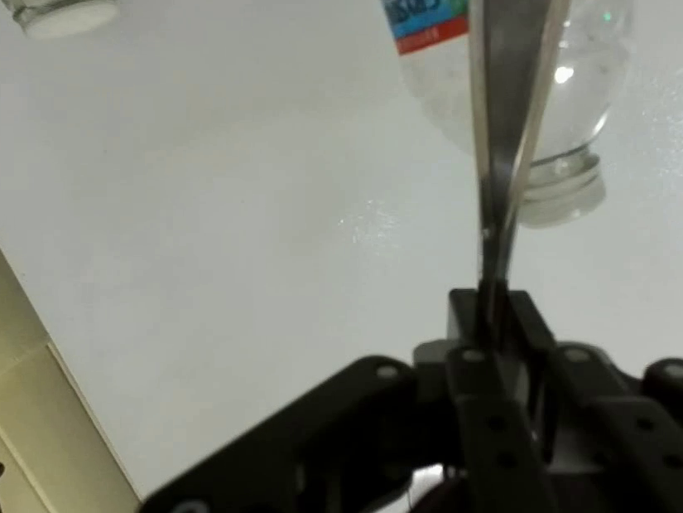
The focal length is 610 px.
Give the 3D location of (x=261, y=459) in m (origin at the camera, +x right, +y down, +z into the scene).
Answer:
(-0.012, 0.032, 0.095)

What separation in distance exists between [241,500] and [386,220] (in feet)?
1.024

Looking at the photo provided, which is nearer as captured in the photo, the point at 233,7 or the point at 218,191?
the point at 233,7

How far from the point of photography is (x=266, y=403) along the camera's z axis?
484mm

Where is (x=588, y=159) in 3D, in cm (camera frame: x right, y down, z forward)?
(6.6, -2.6, 15.9)

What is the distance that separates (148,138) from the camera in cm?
41.4

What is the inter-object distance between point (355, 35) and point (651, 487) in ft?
1.033

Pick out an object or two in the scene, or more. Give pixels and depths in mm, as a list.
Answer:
- handle (513, 64): 126 mm

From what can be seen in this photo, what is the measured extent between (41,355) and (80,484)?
12.5 cm

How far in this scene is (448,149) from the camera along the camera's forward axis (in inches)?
14.22

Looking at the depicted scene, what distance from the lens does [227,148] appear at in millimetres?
402

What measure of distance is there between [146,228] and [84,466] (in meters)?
0.254

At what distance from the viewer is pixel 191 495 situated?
88 millimetres

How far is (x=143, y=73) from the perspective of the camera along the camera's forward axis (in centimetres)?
39.6

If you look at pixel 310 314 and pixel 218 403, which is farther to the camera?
pixel 218 403

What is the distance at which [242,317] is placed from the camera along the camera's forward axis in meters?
0.455

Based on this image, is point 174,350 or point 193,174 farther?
point 174,350

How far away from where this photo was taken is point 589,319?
379 mm
